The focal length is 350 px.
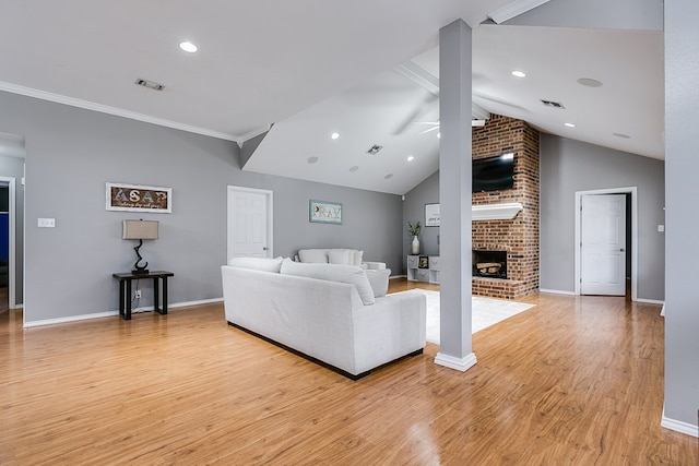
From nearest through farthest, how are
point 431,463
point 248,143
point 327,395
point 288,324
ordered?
point 431,463, point 327,395, point 288,324, point 248,143

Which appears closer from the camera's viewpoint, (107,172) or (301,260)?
(107,172)

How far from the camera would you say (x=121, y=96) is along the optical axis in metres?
4.42

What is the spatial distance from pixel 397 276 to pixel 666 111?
7.79m

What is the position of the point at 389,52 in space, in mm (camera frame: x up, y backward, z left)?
(1749, -3387, -387)

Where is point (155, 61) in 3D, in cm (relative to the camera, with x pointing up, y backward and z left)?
(174, -354, 197)

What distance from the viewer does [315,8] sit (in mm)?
2689

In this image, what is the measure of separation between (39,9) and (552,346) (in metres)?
5.38

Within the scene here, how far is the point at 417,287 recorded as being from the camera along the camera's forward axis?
7594 millimetres

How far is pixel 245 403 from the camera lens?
2320 mm

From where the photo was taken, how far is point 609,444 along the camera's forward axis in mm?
1840

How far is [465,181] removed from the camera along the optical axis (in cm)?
297

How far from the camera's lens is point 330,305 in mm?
2795

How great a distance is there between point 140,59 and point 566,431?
4646mm

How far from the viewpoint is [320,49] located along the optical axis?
3.33 metres

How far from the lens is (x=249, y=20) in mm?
2859

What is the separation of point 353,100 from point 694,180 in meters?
4.38

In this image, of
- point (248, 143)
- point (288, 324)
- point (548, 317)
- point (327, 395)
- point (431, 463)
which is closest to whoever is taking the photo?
point (431, 463)

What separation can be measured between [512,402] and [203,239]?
5.04m

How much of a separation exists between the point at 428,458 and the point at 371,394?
2.47ft

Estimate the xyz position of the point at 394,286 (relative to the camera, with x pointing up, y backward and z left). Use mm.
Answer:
(-1202, -7840, -1018)

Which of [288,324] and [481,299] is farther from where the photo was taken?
[481,299]

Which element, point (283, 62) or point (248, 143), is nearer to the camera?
point (283, 62)
